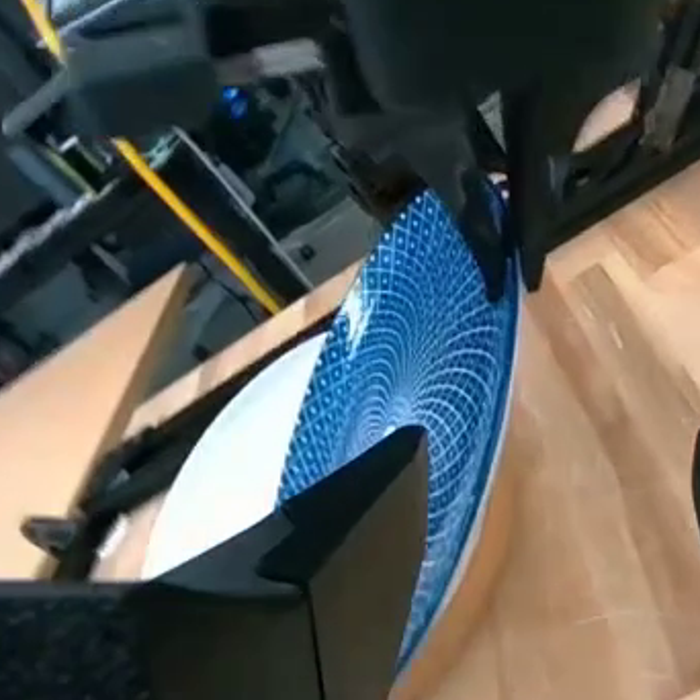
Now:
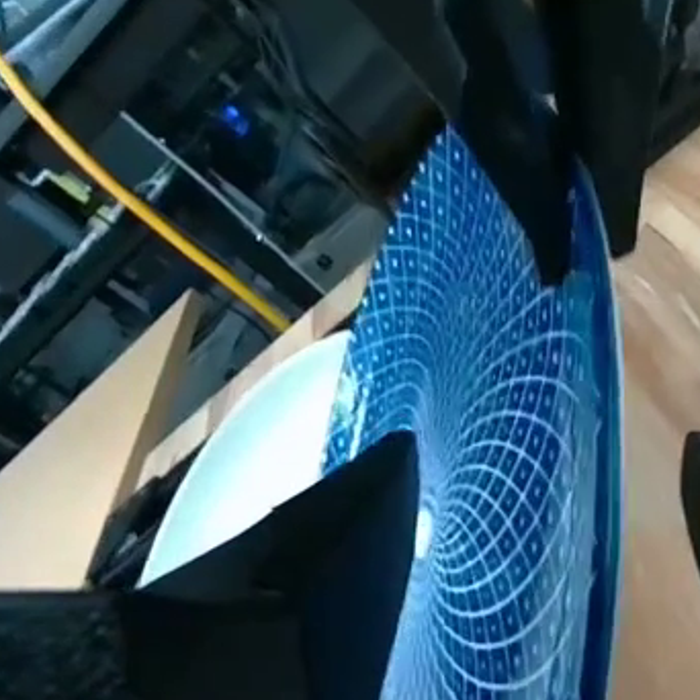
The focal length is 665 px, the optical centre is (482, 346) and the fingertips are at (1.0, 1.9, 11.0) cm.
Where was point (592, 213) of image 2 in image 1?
[516, 274]
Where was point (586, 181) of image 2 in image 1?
[516, 256]
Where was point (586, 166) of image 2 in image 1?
[518, 248]
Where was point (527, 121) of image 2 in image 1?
[488, 218]
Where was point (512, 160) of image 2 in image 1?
[478, 239]
